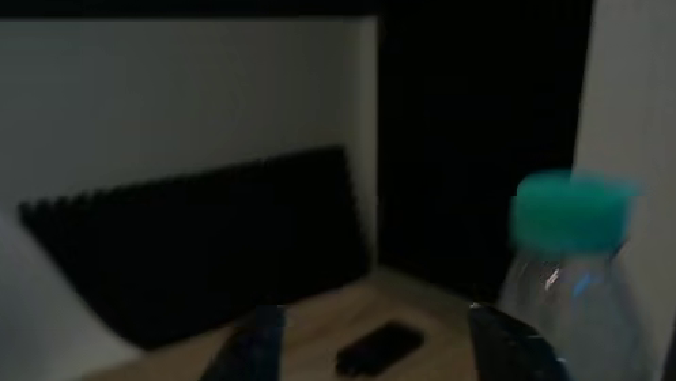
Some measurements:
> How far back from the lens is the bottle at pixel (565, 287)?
About 15.2 cm
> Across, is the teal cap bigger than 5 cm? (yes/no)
No
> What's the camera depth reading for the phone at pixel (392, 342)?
About 51.4 cm
